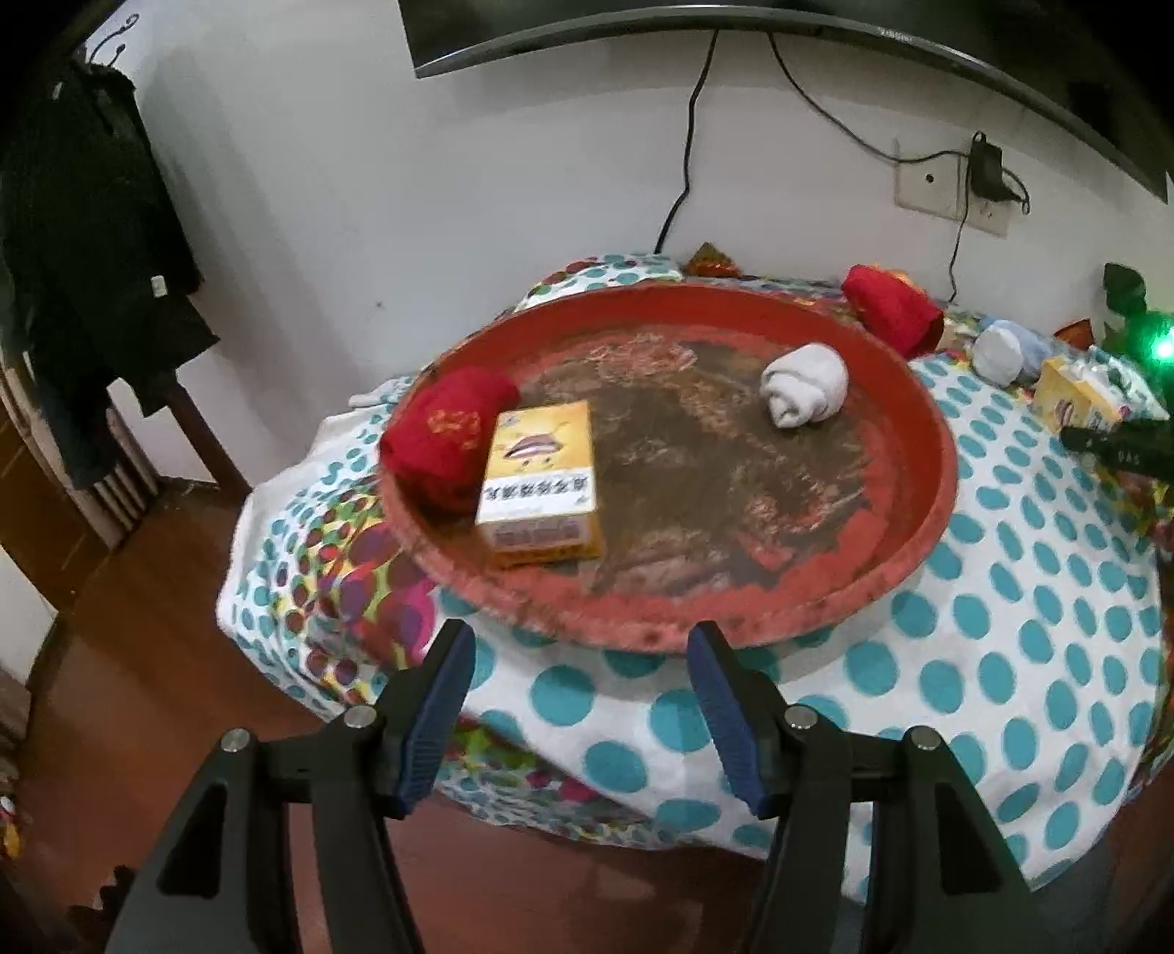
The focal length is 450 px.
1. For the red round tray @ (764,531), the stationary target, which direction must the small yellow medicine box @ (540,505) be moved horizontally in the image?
right
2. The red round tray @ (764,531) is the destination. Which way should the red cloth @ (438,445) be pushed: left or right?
right
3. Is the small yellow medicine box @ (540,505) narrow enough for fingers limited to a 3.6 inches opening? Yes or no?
Yes
